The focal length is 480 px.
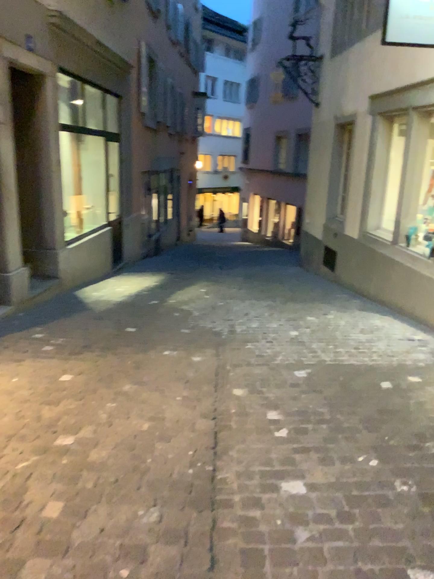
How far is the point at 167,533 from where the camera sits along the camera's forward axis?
185 cm

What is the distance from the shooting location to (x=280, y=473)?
7.57 ft

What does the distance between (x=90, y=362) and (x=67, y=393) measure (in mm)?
621

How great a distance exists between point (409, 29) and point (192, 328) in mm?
3410

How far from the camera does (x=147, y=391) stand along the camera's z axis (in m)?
3.17

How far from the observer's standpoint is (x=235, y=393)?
324cm

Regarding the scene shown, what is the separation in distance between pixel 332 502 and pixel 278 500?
23 cm

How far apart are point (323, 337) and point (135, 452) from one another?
8.80 ft

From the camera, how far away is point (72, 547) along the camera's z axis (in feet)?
5.69

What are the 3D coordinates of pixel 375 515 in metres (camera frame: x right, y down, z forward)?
(0.66, 0.96, 1.98)

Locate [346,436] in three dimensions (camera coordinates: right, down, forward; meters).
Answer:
(0.72, 0.85, 2.67)

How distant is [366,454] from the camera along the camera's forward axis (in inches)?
97.1

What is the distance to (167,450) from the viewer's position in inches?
96.1

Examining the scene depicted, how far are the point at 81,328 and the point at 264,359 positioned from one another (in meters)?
1.82

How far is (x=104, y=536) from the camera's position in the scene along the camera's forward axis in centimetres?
181

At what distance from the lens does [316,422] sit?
284cm

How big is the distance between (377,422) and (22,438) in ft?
6.51

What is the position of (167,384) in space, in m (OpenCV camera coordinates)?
(-0.34, 0.70, 3.32)
